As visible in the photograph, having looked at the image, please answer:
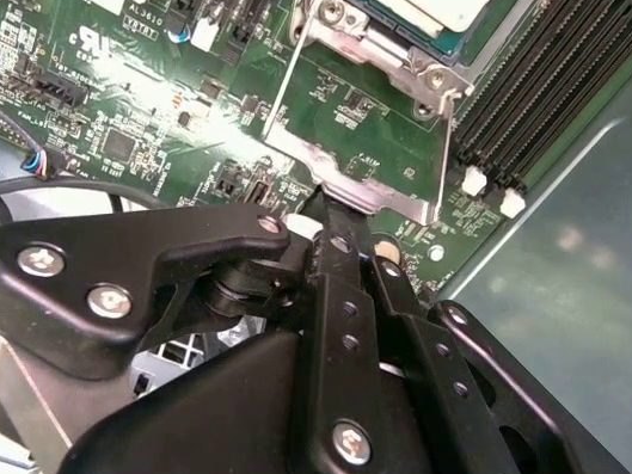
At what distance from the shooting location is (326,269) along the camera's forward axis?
11.2 centimetres

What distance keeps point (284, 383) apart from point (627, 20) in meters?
0.184

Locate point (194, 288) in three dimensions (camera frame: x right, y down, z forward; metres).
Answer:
(-0.029, 0.012, 0.112)

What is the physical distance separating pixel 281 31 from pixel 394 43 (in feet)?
0.135

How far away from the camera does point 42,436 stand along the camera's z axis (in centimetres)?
6.1

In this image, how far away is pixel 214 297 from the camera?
4.29 inches

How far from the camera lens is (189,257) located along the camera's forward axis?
0.297ft

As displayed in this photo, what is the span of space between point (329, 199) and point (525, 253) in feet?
0.318

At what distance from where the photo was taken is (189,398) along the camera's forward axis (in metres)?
0.064

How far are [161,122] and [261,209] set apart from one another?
0.297 ft

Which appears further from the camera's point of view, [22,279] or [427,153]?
[427,153]

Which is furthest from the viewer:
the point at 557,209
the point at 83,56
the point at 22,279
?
the point at 557,209

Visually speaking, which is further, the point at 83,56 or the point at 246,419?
the point at 83,56

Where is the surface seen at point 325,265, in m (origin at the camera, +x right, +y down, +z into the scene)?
(0.002, 0.007, 0.113)

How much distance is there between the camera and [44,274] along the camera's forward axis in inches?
2.61

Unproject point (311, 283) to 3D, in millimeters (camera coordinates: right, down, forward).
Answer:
(-1, 10, 103)

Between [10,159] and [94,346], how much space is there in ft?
0.596

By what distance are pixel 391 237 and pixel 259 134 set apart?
2.97 inches

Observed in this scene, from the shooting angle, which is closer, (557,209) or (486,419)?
(486,419)

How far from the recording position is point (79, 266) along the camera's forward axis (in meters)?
0.071

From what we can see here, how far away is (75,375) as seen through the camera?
0.215 ft

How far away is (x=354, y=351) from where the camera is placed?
8.1 centimetres

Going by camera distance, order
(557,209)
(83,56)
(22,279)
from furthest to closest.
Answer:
(557,209)
(83,56)
(22,279)
